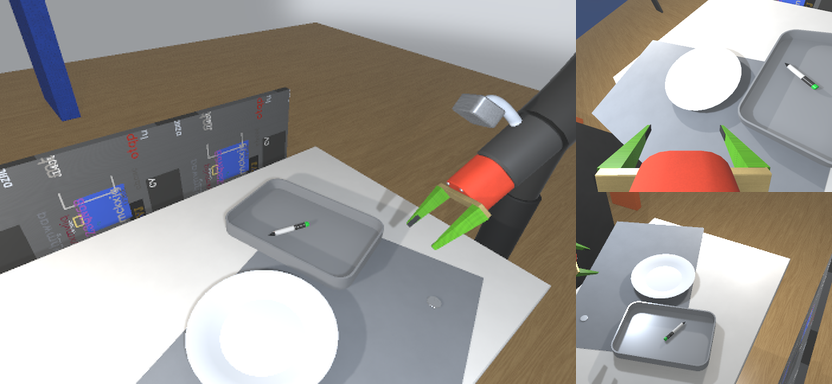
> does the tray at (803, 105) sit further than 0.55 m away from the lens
No.
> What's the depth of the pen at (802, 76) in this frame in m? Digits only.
0.330
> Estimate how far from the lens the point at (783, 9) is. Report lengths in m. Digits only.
0.467
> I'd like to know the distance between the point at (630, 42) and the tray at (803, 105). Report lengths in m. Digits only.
2.867
